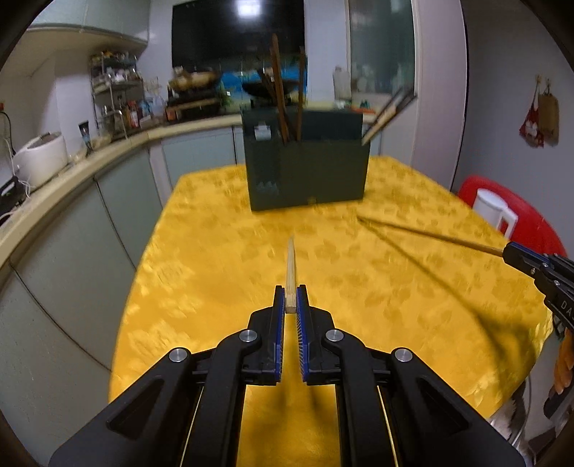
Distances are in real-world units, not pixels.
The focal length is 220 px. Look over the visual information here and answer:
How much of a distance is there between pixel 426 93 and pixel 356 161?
2.284ft

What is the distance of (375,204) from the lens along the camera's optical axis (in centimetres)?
38.8

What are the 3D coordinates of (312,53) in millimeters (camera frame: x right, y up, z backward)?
(168, 1216, -1133)

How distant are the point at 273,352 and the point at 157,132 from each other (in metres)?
1.113

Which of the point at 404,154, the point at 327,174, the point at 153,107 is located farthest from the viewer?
the point at 153,107

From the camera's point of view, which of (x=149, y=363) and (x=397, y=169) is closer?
(x=149, y=363)

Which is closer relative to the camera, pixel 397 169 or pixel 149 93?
pixel 397 169

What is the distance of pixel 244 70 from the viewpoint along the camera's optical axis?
3.823ft

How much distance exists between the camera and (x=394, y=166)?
0.574 m

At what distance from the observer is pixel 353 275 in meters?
0.247

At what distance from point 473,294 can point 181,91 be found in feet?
4.526

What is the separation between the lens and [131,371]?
14.3cm

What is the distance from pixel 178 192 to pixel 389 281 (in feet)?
1.500

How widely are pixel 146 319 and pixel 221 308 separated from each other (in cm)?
8.9

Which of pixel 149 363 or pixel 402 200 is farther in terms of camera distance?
pixel 402 200

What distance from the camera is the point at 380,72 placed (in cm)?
87.7

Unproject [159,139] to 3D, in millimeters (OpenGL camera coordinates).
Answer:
(-609, 454, -872)

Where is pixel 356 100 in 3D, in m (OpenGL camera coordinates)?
(0.449, 0.871, -1.219)

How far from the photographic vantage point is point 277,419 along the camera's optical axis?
0.124 meters

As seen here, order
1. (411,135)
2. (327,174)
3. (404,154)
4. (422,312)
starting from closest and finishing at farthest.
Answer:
1. (422,312)
2. (327,174)
3. (411,135)
4. (404,154)

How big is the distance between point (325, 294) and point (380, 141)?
41.63 inches

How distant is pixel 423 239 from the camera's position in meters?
0.299

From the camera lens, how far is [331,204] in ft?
1.269
